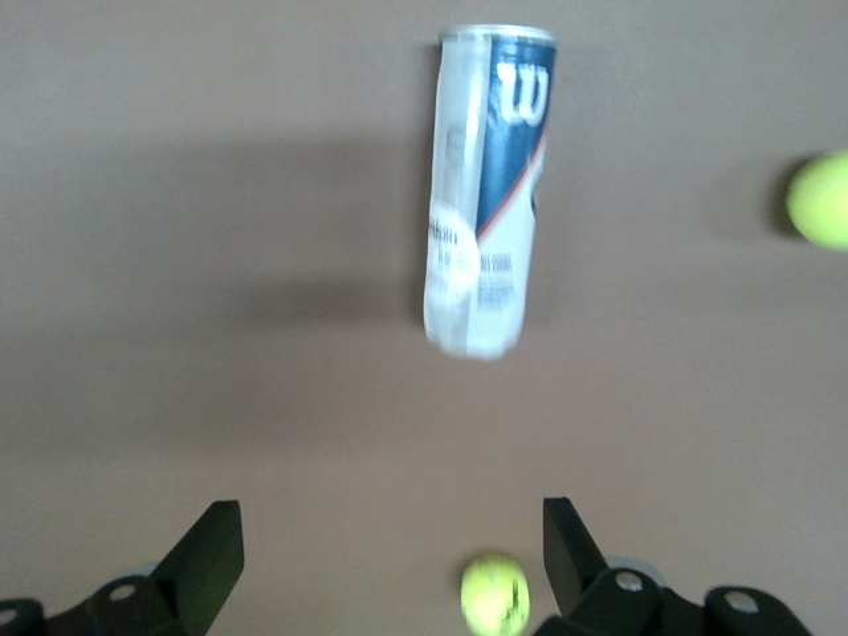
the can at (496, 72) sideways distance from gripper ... right 2in
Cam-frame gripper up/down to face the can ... up
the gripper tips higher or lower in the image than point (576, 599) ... higher
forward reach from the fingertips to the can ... 6in
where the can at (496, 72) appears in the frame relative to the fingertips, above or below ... above
